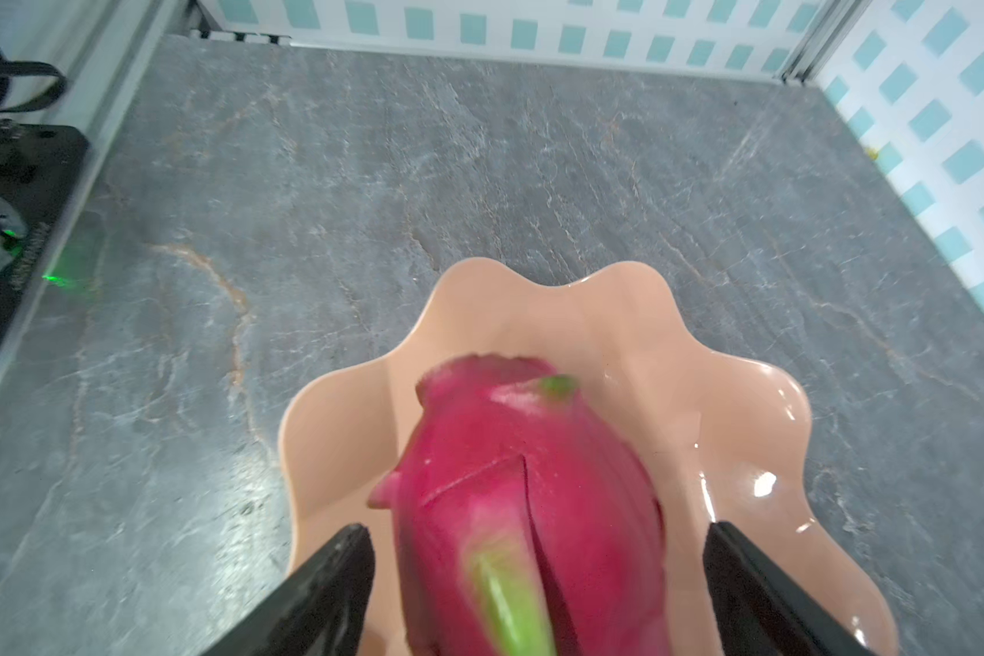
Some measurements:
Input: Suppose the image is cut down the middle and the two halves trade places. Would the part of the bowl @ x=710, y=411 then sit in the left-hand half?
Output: yes
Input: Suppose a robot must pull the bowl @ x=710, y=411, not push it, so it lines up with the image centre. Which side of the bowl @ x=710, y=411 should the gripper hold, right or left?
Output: left
